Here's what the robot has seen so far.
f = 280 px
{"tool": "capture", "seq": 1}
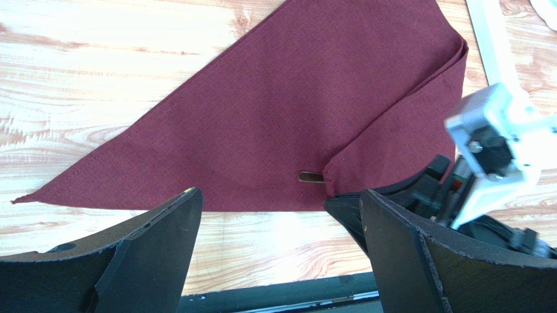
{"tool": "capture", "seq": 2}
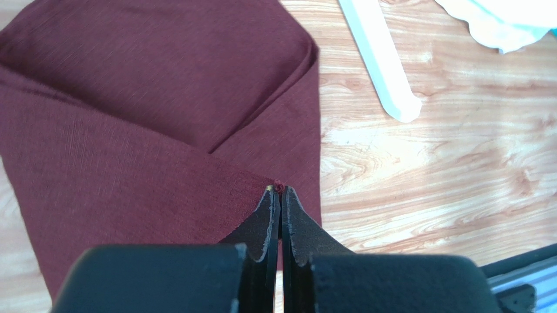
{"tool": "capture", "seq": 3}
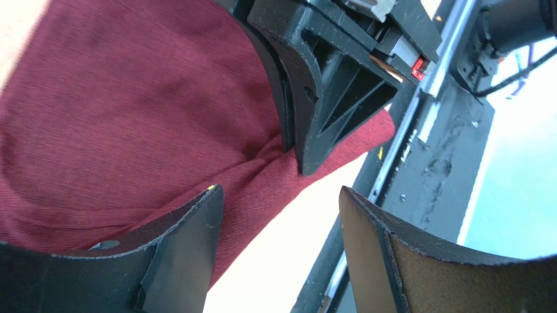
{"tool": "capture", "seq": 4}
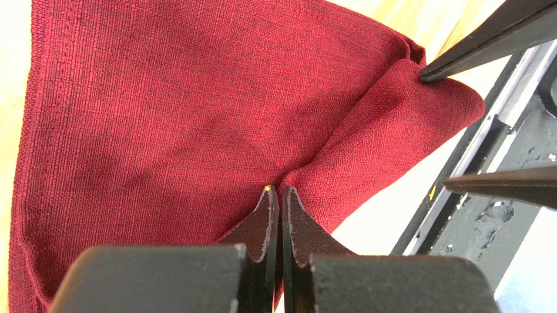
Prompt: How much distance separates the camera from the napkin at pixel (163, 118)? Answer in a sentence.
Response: I'd estimate 13.1 cm.

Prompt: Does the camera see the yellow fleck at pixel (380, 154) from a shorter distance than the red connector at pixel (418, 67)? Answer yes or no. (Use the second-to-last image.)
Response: no

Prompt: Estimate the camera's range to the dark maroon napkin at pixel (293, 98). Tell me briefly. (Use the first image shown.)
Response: About 31.5 cm from the camera.

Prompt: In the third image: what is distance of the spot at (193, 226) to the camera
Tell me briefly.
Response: Maybe 10.0 cm.

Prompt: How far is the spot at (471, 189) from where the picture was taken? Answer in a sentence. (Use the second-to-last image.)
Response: The spot at (471, 189) sits about 32.4 cm away.

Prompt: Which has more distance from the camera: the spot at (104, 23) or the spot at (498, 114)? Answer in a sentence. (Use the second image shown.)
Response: It's the spot at (498, 114).

